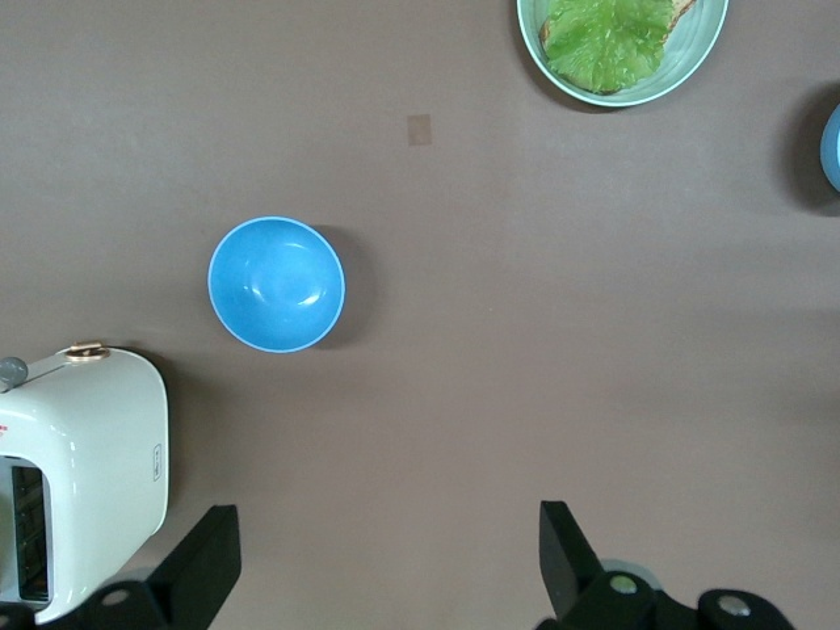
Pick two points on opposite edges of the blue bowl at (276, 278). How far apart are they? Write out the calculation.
Physical span ≈ 13.4 cm
Edges: (276, 217), (276, 352)
Span in pixels = 352 - 217 = 135 px
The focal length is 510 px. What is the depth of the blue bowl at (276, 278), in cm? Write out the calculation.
Depth = focal length * physical span / span in pixels = 510 * 13.4 / 135 = 50.6 cm
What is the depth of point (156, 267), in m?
0.552
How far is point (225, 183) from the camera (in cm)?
53.4
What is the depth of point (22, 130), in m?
0.524
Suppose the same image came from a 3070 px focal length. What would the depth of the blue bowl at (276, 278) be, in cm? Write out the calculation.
Depth = focal length * physical span / span in pixels = 3070 * 13.4 / 135 = 304.7 cm
